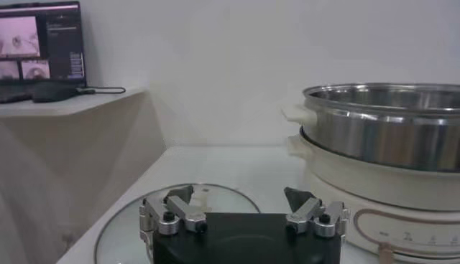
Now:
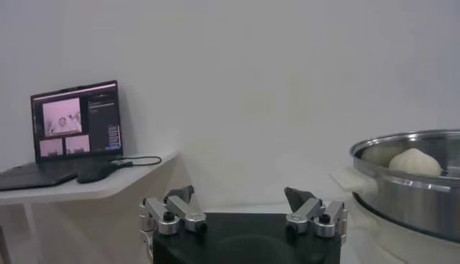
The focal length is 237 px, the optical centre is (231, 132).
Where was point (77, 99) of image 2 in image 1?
[33, 18]
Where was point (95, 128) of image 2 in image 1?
[56, 53]
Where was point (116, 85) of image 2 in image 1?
[78, 7]
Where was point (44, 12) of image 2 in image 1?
out of view
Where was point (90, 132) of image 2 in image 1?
[49, 57]
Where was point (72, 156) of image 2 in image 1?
[30, 82]
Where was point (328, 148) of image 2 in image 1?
[292, 96]
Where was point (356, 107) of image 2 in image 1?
[324, 59]
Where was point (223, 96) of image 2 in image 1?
[195, 33]
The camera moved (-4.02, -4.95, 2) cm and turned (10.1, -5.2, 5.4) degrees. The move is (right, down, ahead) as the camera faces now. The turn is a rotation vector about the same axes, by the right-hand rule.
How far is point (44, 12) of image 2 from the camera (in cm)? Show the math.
In image 1: out of view, so can't triangulate
Depth by eye ≈ 87.4 cm
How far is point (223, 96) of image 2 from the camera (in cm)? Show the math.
In image 1: (195, 33)
Lens distortion: small
Without the rotation = (195, 33) rotated by (-10.1, 5.2, -5.4) degrees = (211, 82)
Parallax in y = 82 − 96 = -14 px
Pixels from centre = 82 − 132 = -50 px
Depth = (focal length × move down − pixels from centre × move ahead) / parallax = (237 × (-4.95) − (-50) × 2) / (-14) = (-1173.15 − (-100)) / (-14) = -1073.15 / (-14) = 76.7 cm
